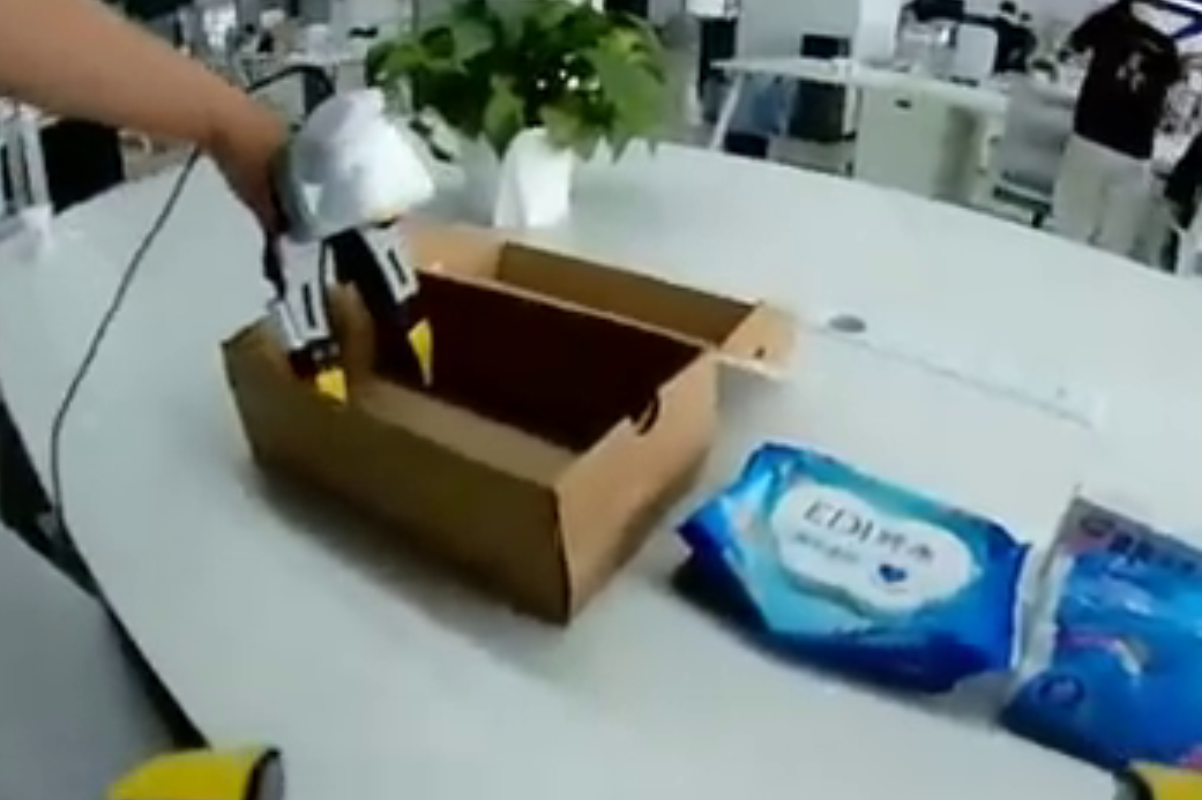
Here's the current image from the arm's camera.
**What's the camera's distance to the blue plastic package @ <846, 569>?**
0.355 metres

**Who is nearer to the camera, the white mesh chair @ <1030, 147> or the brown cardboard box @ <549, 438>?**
the brown cardboard box

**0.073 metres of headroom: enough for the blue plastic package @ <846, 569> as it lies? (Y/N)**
Y

